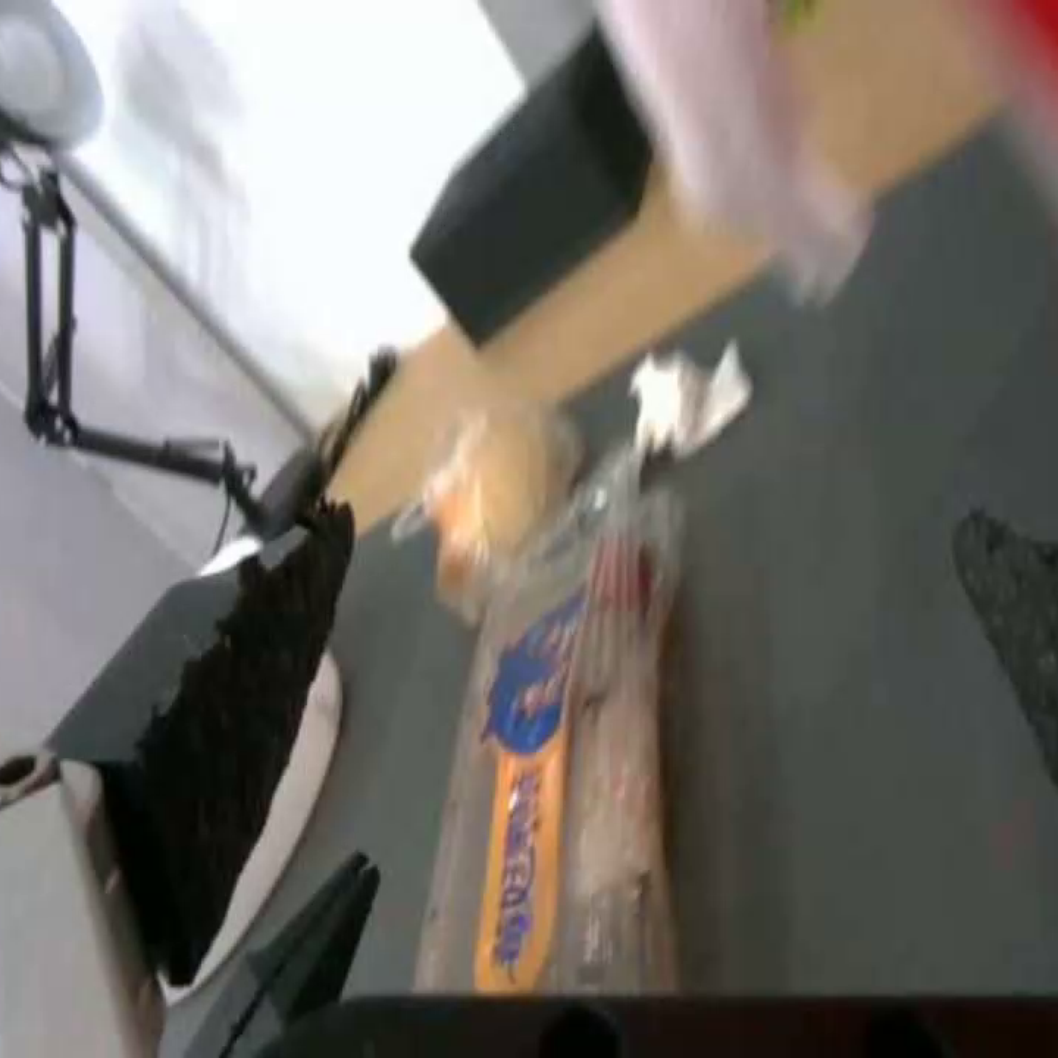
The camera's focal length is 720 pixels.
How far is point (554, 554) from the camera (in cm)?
35.8
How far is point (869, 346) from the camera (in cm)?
33.6
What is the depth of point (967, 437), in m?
0.28
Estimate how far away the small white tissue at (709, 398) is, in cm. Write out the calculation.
True span ≈ 5.8 cm
Edges: (640, 410), (750, 392)
Span in the image = √((750 − 640)² + (410 − 392)²) = 111 px
Distance = focal length × true span ÷ span in the image = 720 × 5.8 ÷ 111 = 37.6 cm
